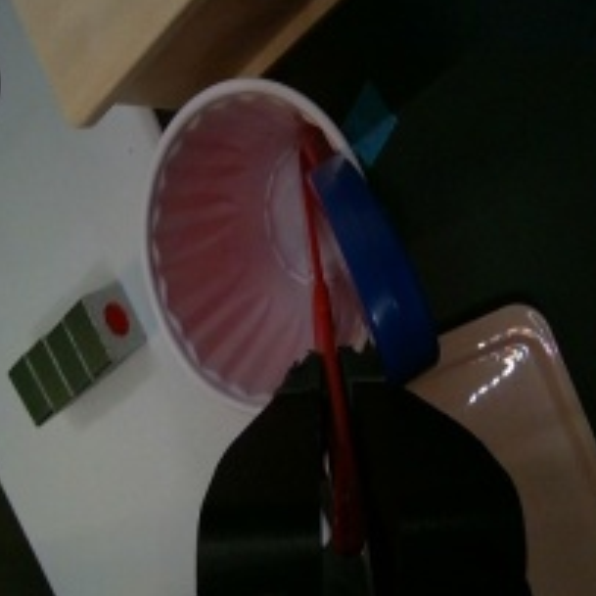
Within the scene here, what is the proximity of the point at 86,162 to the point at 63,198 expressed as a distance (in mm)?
31

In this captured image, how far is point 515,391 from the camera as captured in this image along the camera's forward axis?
263 millimetres

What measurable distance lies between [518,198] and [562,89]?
0.04m

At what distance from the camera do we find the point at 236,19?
225mm

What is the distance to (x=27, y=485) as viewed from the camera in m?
0.41

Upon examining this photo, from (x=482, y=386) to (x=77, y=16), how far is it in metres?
0.25

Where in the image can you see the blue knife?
(371, 253)

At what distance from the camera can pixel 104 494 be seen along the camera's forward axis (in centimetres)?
38.4

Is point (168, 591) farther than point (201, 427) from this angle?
Yes

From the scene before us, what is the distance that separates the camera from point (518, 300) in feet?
0.85

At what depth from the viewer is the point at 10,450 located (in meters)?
0.41

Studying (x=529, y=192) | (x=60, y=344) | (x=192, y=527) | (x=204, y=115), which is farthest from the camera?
(x=192, y=527)

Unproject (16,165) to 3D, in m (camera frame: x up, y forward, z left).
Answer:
(0.074, 0.354, 0.212)

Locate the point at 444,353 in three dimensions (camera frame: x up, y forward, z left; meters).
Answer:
(-0.025, 0.271, -0.088)

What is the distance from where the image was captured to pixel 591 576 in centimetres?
26.7

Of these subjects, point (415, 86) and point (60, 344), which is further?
point (60, 344)

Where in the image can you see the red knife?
[327,327]

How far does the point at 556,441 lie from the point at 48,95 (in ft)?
1.24

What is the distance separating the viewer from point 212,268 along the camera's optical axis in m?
0.24
